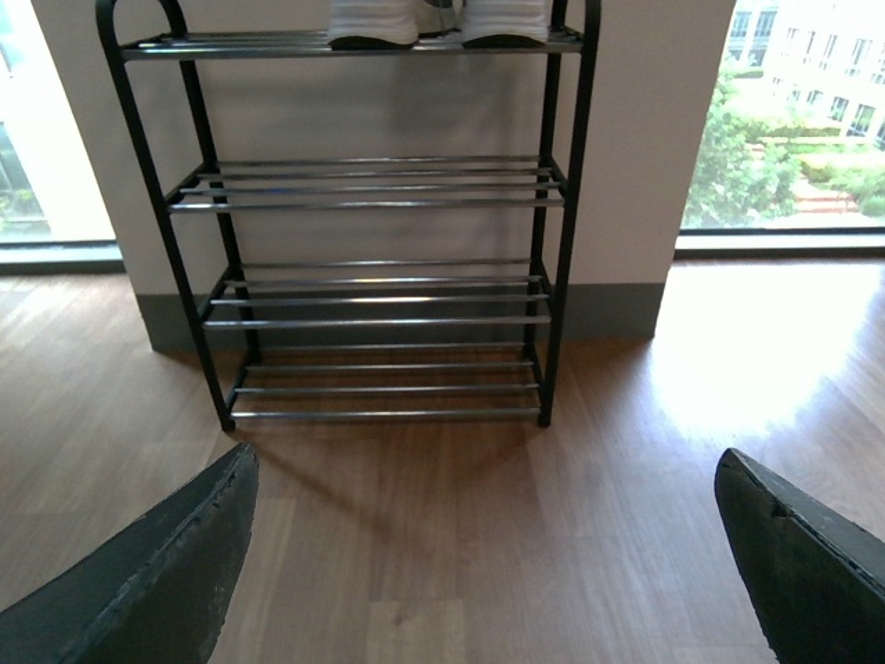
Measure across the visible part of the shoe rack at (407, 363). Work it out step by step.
Physical size ≈ 49.0 cm
Edges: (155, 215), (575, 215)
Apparent size = 575 - 155 = 420 px
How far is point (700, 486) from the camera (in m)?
0.751
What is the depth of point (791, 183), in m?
1.240
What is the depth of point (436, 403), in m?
0.899
